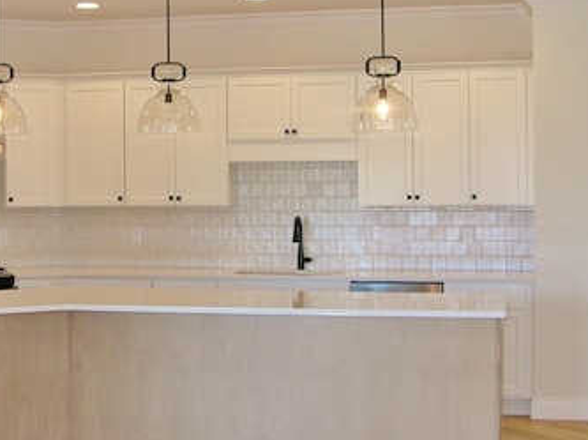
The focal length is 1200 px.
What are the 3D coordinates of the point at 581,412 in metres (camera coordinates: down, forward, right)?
(1.17, 7.46, 1.75)

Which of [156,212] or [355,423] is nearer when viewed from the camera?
[355,423]

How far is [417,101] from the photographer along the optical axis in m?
7.90

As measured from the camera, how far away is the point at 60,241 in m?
8.74

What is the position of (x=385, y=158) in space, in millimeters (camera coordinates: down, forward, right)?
(-407, 7950, 602)

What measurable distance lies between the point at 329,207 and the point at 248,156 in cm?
68

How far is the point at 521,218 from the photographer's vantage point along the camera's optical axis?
8.11 m

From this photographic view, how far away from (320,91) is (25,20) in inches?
85.7

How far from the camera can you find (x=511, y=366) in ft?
24.9

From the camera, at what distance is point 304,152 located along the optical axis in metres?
8.11

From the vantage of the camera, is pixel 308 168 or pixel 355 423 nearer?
pixel 355 423

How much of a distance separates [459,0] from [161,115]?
2.56 meters

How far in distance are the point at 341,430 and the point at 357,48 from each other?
10.4 feet

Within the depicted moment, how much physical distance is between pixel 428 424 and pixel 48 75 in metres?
3.96

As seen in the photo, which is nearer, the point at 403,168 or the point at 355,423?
the point at 355,423

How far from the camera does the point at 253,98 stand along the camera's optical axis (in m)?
8.10

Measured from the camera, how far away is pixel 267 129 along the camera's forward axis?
8103 millimetres

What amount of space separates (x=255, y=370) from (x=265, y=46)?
2990mm

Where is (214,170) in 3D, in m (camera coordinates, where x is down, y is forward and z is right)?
(-0.34, 8.21, -0.54)

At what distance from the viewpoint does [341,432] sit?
6.07 metres

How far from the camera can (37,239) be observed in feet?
28.4
